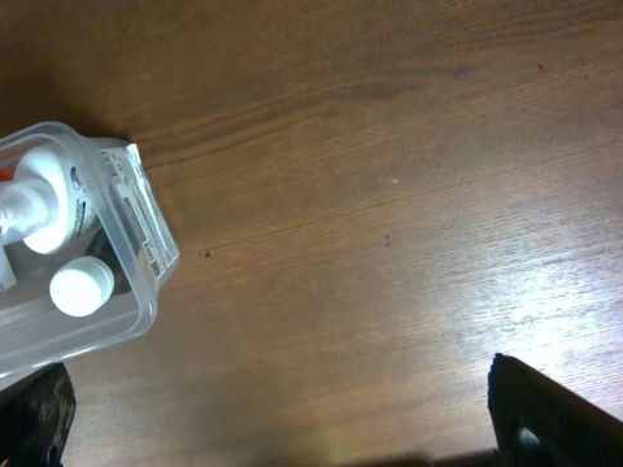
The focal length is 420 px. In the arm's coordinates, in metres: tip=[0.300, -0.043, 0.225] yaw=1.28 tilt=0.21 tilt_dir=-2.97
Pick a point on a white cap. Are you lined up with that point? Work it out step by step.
White cap: at (81, 287)
Spot straight below the gripper: (294, 204)
Offset right in the image ≈ -0.113 m
Offset up in the image ≈ -0.028 m
Image right, in the arm's axes = (cos(yaw), sin(yaw)) = (cos(1.28), sin(1.28)) = (0.287, 0.958)
Image up, in the arm's axes = (-sin(yaw), cos(yaw)) = (-0.958, 0.287)
Move = offset right * image right + offset up * image up = -0.113 * (0.287, 0.958) + (-0.028) * (-0.958, 0.287) = (-0.006, -0.116) m
Goal = tip + move = (0.300, -0.043) + (-0.006, -0.116) = (0.294, -0.159) m
Distance to move = sqrt((-0.006)^2 + (-0.116)^2) = 0.116 m
Lined up (within 0.02 m)? 0.116 >= 0.02, so no
